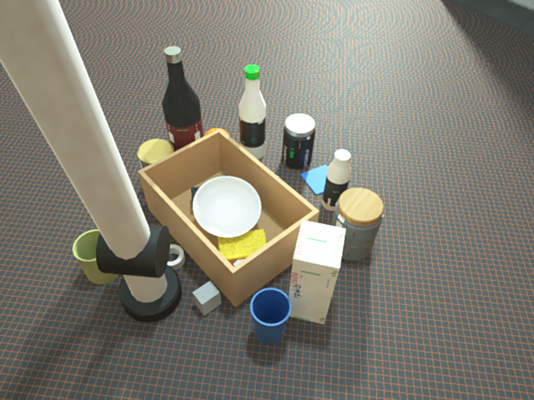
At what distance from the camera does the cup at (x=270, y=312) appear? about 29.7 in
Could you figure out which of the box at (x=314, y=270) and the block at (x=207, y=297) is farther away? the block
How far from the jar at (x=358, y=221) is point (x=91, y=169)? about 18.3 in
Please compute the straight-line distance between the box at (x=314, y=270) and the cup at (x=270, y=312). about 6.1 in
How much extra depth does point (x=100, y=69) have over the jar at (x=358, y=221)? about 20.0 in
